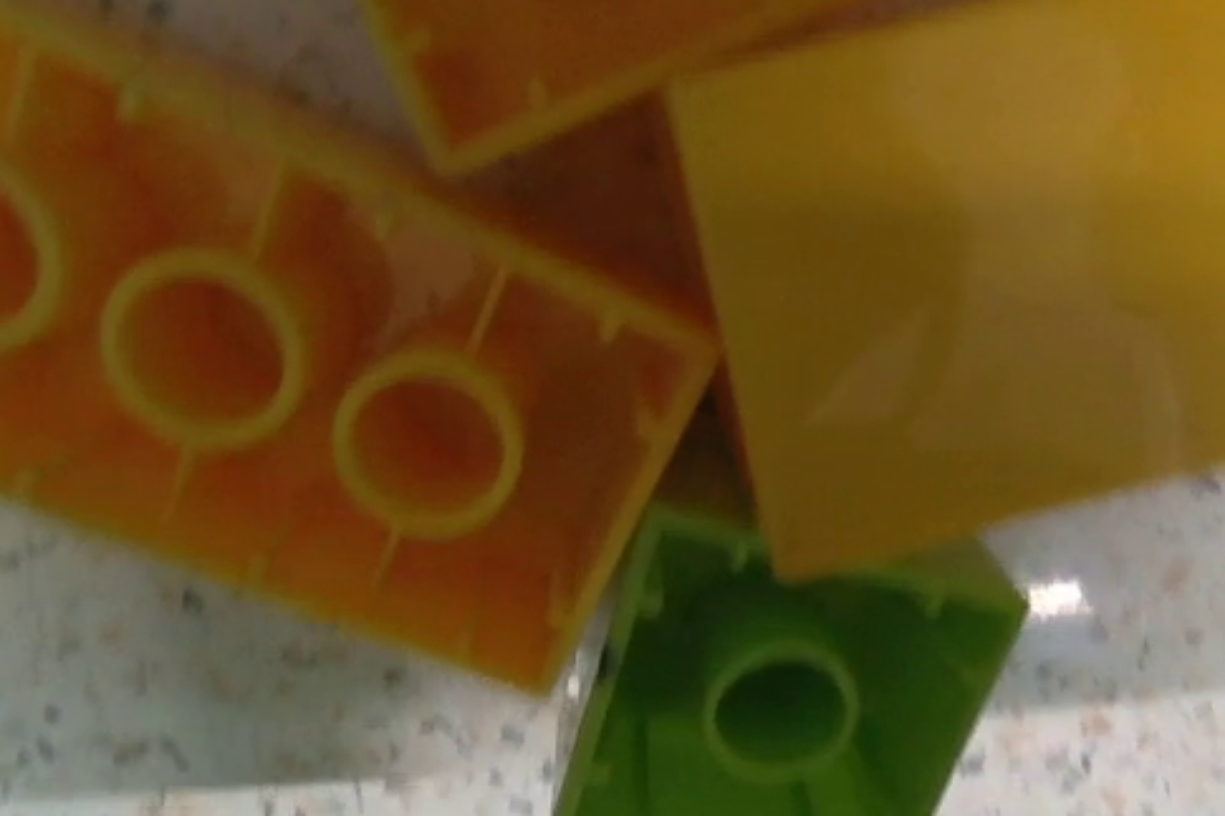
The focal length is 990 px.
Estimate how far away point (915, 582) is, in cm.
7.5
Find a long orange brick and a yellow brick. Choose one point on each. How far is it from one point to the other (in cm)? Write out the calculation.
Long orange brick: pixel (274, 400), depth ≈ 6.8 cm
Yellow brick: pixel (1029, 248), depth ≈ 5.8 cm
Difference in the image plane ≈ 5.0 cm
Depth difference = 6.8 − 5.8 = 1.0 cm
Straight-line distance = √(difference in the image plane² + depth difference²) = √(5.0² + 1.0²) = 5.1 cm
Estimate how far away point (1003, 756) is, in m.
0.111
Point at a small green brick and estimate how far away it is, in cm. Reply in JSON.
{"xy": [789, 726], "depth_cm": 8.5}
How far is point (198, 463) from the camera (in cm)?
7.2
